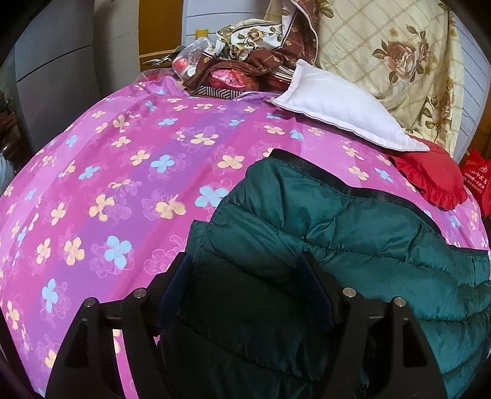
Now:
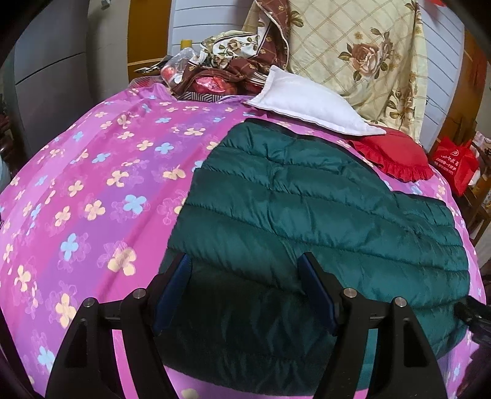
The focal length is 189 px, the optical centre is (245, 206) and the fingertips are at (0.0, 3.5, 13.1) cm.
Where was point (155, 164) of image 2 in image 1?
[148, 189]
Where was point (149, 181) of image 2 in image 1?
[139, 217]
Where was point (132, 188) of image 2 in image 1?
[117, 224]
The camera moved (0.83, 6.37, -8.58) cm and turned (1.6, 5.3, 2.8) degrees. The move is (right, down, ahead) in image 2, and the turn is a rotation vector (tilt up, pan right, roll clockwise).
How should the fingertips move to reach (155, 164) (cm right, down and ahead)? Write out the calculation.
In image 1: (148, 189)
Lens distortion: too large to triangulate
Depth ~ 30.0 cm
Right of the camera ~ -15.9 cm
Down from the camera ~ -7.3 cm
From the fingertips = (right, down, depth) - fingertips = (-15.9, -7.3, 30.0) - (0.0, 3.5, 13.1) = (-15.9, -10.8, 16.9) cm
Between the fingers? no
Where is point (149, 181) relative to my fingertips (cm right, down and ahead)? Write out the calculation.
In image 1: (139, 217)
Lens distortion: too large to triangulate
Depth ~ 27.0 cm
Right of the camera ~ -15.2 cm
Down from the camera ~ -3.8 cm
From the fingertips = (right, down, depth) - fingertips = (-15.2, -3.8, 27.0) - (0.0, 3.5, 13.1) = (-15.2, -7.3, 13.9) cm
Between the fingers? no
